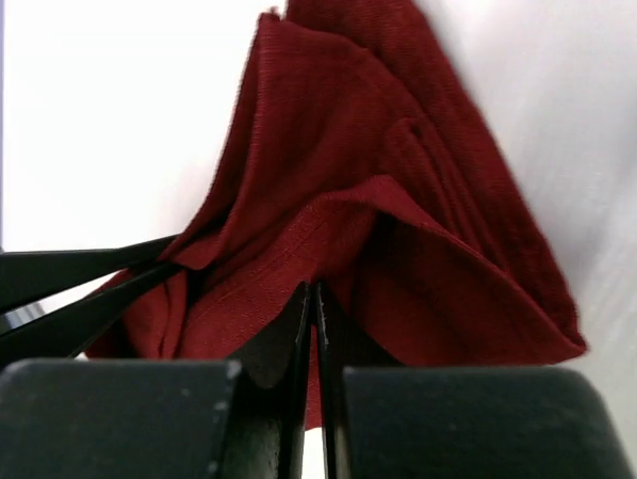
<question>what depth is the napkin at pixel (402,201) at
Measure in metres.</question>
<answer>0.14m</answer>
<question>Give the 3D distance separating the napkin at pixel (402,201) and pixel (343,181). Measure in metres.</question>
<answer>0.03m</answer>
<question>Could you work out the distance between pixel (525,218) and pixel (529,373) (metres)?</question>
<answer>0.10m</answer>
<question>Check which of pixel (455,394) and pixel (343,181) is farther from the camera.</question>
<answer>pixel (343,181)</answer>
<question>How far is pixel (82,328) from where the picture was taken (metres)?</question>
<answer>0.13m</answer>
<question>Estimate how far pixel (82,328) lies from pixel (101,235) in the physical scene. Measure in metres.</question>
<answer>0.23m</answer>
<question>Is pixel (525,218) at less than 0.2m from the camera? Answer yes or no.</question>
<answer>yes</answer>
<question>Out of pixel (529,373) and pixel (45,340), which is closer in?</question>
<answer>pixel (529,373)</answer>
